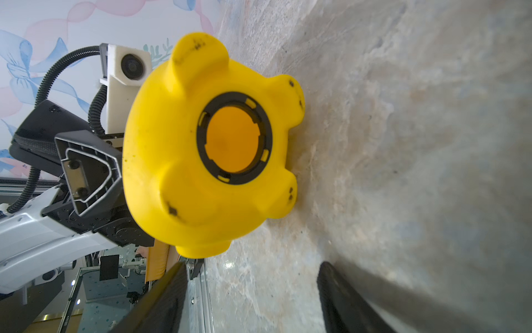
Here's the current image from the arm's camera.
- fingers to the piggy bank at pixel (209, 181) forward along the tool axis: 1.2 cm
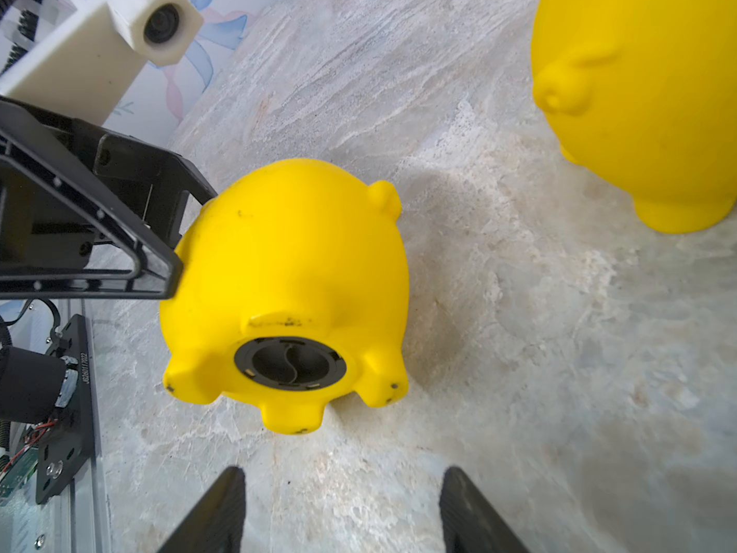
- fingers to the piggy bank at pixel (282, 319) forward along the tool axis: 3.2 cm
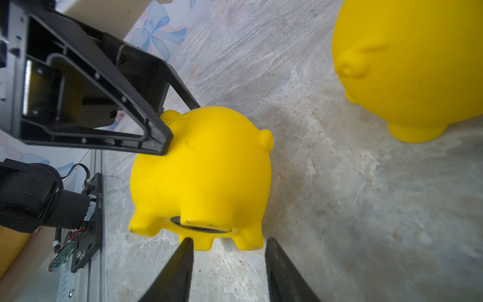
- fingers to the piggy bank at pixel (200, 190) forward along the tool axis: 1.1 cm
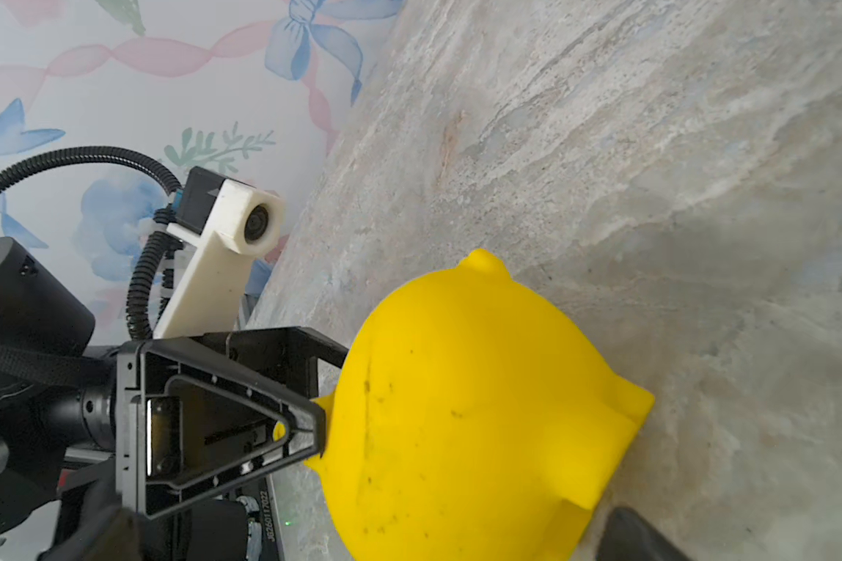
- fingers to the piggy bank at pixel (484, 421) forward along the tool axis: 4.8 cm
